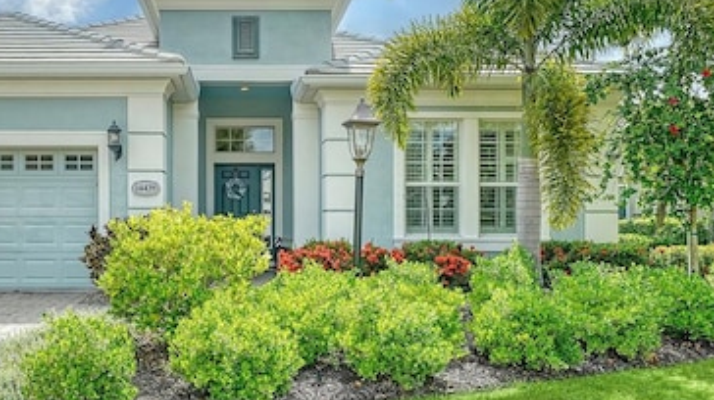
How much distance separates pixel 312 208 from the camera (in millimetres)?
12045

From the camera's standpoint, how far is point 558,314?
5.71m

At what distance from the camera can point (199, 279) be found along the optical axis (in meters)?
5.38

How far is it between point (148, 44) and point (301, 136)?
5061 mm

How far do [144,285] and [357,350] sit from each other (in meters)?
1.89

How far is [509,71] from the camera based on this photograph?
11.1m

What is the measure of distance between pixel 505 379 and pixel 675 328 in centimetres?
231

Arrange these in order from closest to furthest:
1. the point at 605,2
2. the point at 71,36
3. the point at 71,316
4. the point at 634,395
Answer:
the point at 71,316
the point at 634,395
the point at 605,2
the point at 71,36

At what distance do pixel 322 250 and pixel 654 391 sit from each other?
520 centimetres

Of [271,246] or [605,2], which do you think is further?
[271,246]

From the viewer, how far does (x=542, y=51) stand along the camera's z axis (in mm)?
9668

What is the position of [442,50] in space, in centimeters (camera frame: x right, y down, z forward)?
(115, -210, 925)

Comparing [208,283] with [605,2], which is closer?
[208,283]

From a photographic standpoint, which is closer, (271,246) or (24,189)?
(24,189)

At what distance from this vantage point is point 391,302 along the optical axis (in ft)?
17.3

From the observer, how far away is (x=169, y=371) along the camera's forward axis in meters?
5.01

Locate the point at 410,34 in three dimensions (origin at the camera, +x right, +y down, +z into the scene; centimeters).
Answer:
(73, -239, 944)

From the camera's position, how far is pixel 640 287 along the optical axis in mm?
6890

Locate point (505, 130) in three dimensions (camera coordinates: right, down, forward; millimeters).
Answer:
(2526, -1214, 11734)

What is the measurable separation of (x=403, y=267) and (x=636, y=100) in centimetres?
369

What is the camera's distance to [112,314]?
543 cm

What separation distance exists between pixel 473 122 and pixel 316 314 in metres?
7.10

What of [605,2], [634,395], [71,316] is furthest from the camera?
[605,2]
